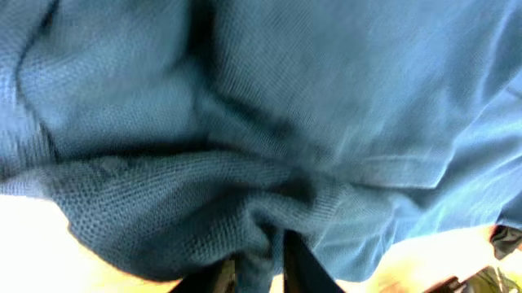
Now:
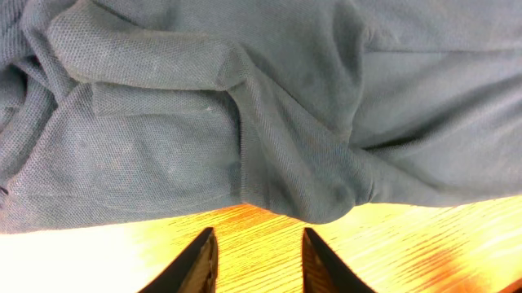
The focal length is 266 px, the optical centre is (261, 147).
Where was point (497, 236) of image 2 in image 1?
[442, 254]
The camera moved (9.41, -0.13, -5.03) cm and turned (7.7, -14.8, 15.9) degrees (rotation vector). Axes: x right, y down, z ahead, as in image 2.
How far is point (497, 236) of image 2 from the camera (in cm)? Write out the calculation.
In image 1: (442, 254)
Lens distortion: small
Corrected for the turn = (442, 254) rotated by (-7.7, 14.8, -15.9) degrees = (625, 250)
Shift in x = 625 - 497 = 128 px
Pixels from centre = 625 - 261 = 364 px
Depth = (focal length * move right - pixels from centre * move ahead) / shift = (266 * 9.41 - 364 * (-5.03)) / 128 = (2503.06 - (-1830.92)) / 128 = 4333.98 / 128 = 33.9 cm
